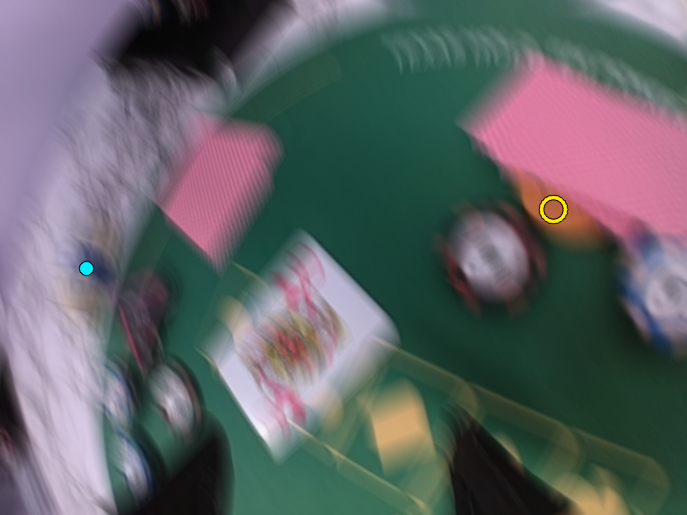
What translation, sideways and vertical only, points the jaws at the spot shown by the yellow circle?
right by 8.7 cm, up by 4.7 cm
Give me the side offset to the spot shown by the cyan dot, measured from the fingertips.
left by 20.9 cm
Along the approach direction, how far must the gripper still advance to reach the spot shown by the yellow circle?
6.3 cm
